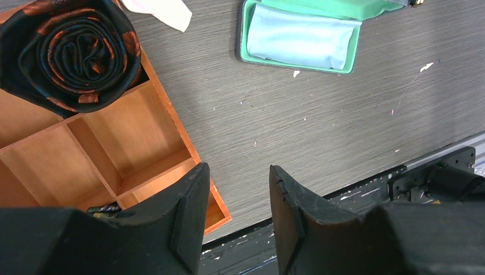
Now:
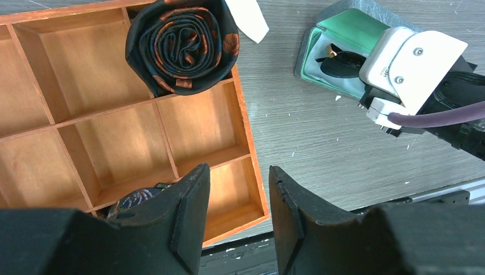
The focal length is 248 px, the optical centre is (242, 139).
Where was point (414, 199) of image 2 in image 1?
[409, 166]
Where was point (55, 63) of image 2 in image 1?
out of view
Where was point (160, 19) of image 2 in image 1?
[37, 33]
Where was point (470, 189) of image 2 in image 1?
[475, 145]
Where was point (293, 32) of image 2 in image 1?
[225, 10]
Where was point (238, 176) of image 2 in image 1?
hidden
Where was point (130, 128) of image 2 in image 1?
[62, 150]
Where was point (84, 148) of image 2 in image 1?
[18, 180]
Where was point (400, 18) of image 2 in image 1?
out of view
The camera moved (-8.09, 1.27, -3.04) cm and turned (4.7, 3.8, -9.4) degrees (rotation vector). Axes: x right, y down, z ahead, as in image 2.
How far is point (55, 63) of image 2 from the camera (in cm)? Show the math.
Match in image 1: out of view, so can't triangulate
Depth by eye: about 23.6 cm
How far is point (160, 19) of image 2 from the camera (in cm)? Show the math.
Match in image 1: (37, 33)
Lens distortion: small
Corrected for the turn = (37, 33) rotated by (-4.7, -3.8, 9.4) degrees = (36, 18)
Shift in x = 36 - 160 = -124 px
Pixels from centre = 36 - 242 = -206 px
Depth = (focal length * move right - pixels from centre * move ahead) / shift = (248 * (-8.09) - (-206) * (-3.04)) / (-124) = (-2006.32 - 626.24) / (-124) = -2632.56 / (-124) = 21.2 cm
